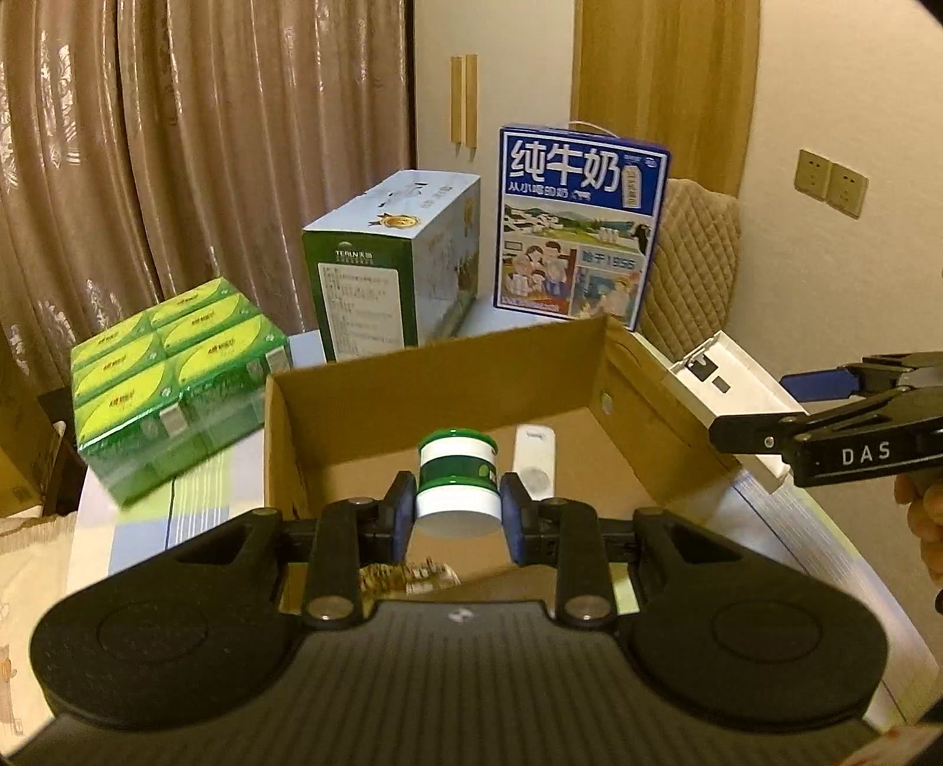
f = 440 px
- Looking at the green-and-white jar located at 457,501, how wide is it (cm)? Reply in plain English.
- Side to side, the width of the green-and-white jar located at 457,501 is about 2.6 cm.
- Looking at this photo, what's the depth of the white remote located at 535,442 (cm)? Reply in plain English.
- The estimated depth of the white remote located at 535,442 from the camera is 44.3 cm.
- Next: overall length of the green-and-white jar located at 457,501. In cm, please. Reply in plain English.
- The estimate for the length of the green-and-white jar located at 457,501 is 3.8 cm.
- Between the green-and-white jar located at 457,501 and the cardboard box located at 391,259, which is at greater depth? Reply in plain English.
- Given the green-and-white jar located at 457,501 and the cardboard box located at 391,259, the farther one from the lens is the cardboard box.
